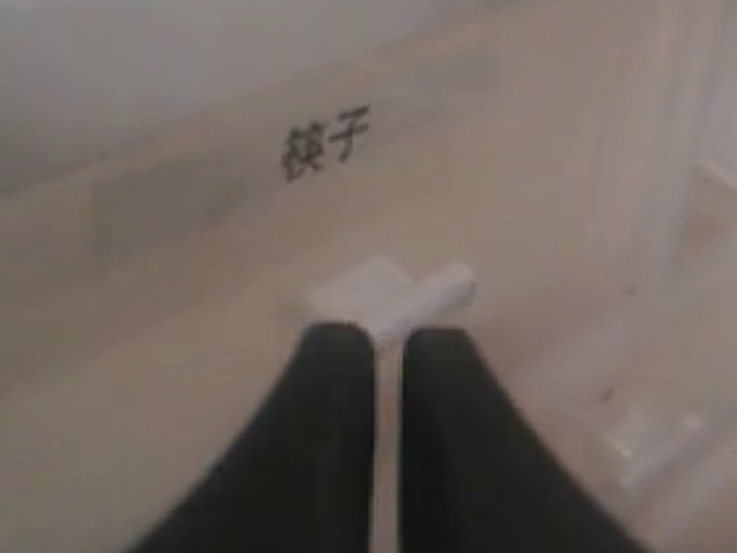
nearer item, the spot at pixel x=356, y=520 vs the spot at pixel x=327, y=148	the spot at pixel x=356, y=520
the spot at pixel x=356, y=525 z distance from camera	90 millimetres
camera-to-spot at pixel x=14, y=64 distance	94 millimetres
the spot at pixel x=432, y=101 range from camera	161 millimetres
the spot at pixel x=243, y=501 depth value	85 millimetres
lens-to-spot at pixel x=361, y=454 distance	95 millimetres
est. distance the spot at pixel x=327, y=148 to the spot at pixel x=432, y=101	19 millimetres
